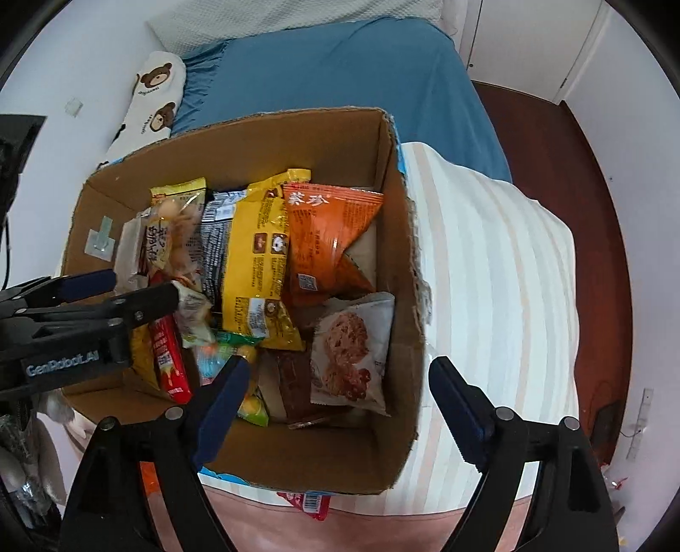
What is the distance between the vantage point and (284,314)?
0.642ft

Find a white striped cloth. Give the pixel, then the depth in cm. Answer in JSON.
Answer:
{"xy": [488, 276], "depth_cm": 22.9}

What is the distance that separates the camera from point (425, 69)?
613mm

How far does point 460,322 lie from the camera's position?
0.739ft

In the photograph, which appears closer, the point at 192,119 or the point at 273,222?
the point at 273,222

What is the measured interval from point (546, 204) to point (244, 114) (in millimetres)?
1338

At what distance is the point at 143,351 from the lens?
21.0 cm

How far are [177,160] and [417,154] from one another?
258 millimetres

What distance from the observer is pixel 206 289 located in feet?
0.68

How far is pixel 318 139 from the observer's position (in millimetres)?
174

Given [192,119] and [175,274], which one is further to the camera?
[192,119]

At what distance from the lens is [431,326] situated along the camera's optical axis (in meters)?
0.23

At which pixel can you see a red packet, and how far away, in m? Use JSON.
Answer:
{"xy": [312, 502], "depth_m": 0.195}

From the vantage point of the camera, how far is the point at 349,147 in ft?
0.59

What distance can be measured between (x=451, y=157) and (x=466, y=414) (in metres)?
0.64

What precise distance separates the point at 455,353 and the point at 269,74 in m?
1.05

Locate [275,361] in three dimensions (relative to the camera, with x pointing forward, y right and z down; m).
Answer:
(0.218, -0.056, 0.063)

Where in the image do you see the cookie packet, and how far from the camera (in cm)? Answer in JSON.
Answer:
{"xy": [349, 347], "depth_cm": 16.0}

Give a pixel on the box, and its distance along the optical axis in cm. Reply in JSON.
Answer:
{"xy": [395, 254], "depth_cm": 15.9}

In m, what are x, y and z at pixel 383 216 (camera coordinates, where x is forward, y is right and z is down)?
(0.185, 0.032, -0.052)
